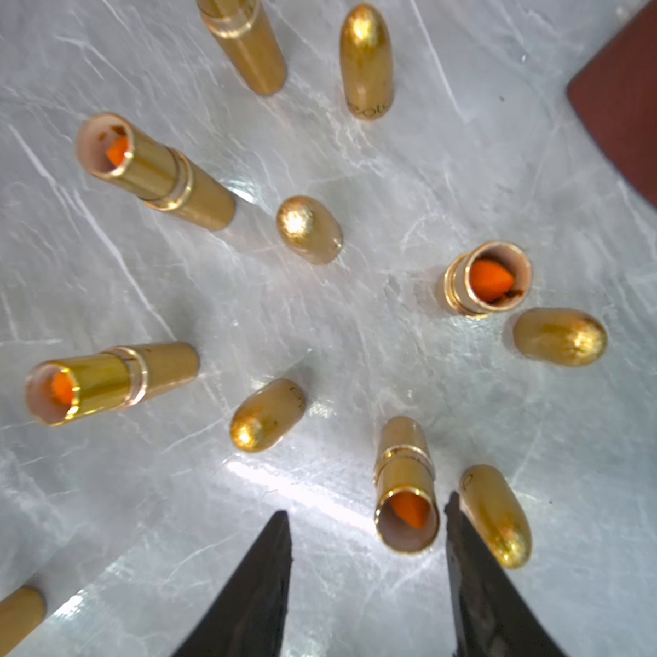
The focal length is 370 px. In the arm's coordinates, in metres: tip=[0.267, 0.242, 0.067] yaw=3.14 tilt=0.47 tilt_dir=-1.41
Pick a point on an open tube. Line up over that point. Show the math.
Open tube: at (407, 483)
Spot straight below the gripper: (372, 531)
Offset right in the picture ≈ 0.009 m
Offset up in the picture ≈ 0.012 m
Picture right, in the arm's axes = (cos(yaw), sin(yaw)) = (cos(3.14), sin(3.14)) = (-1.000, 0.002)
Picture up, in the arm's axes = (-sin(yaw), cos(yaw)) = (-0.002, -1.000)
Move = offset right × picture right + offset up × picture up = 0.009 × (-1.000, 0.002) + 0.012 × (-0.002, -1.000) = (-0.009, -0.012) m
Target = tip + move = (0.267, 0.242) + (-0.009, -0.012) = (0.258, 0.230) m
Distance to move = √((-0.009)² + (-0.012)²) = 0.015 m
Lined up to begin with (within 0.02 m)? 0.015 < 0.02, so yes
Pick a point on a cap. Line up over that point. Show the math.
Cap: at (495, 514)
Spot straight below the gripper: (372, 531)
Offset right in the picture ≈ 0.038 m
Offset up in the picture ≈ -0.008 m (measured parallel to the ground, though from here the point appears above the landing spot)
Picture right, in the arm's axes = (cos(yaw), sin(yaw)) = (cos(3.14), sin(3.14)) = (-1.000, 0.002)
Picture up, in the arm's axes = (-sin(yaw), cos(yaw)) = (-0.002, -1.000)
Move = offset right × picture right + offset up × picture up = 0.038 × (-1.000, 0.002) + (-0.008) × (-0.002, -1.000) = (-0.038, 0.008) m
Target = tip + move = (0.267, 0.242) + (-0.038, 0.008) = (0.229, 0.250) m
Distance to move = √((-0.038)² + 0.008²) = 0.039 m
Lined up to begin with (within 0.02 m)? 0.039 ≥ 0.02, so no
